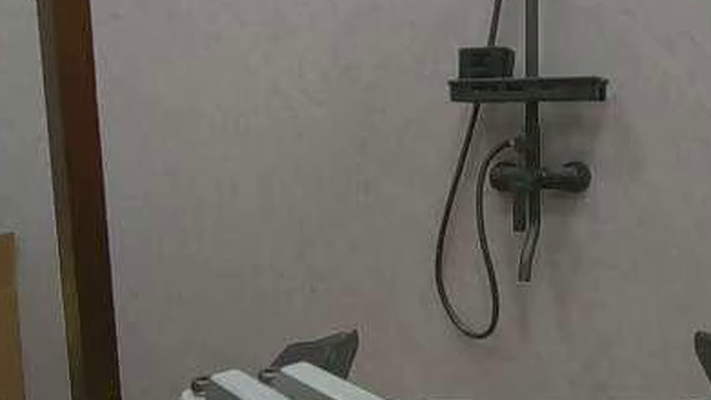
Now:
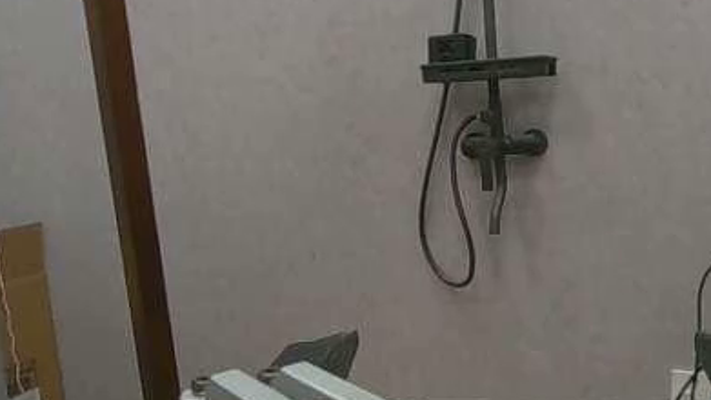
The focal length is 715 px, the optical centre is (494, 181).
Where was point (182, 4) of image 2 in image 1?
[184, 0]
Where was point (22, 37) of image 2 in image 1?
[8, 28]
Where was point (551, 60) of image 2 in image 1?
[601, 83]
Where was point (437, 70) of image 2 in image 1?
[467, 87]
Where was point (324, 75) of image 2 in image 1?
[337, 87]
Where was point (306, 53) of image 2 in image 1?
[318, 61]
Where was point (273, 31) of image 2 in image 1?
[283, 35]
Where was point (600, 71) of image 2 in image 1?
[658, 99]
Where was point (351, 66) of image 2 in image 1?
[369, 78]
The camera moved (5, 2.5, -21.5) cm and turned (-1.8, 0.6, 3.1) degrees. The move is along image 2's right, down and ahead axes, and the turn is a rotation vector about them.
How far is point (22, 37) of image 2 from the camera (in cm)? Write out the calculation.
Match in image 1: (8, 28)
Lens distortion: small
Without the rotation = (8, 28) rotated by (1.8, -0.6, -3.1) degrees = (-15, 30)
Disparity in x = -15 − 22 = -37 px
Pixels from centre = -15 − 494 = -509 px
Depth = (focal length × move right − pixels from centre × move ahead) ÷ disparity = (715 × 5 − (-509) × (-21.5)) ÷ (-37) = (3575 − 10943.5) ÷ (-37) = -7368.5 ÷ (-37) = 199.1 cm
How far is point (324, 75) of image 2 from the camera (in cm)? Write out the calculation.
Match in image 1: (337, 87)
Lens distortion: small
Without the rotation = (337, 87) rotated by (1.8, -0.6, -3.1) degrees = (323, 73)
Disparity in y = 73 − 75 = -2 px, too small to triangulate
Depth ≈ 172.8 cm
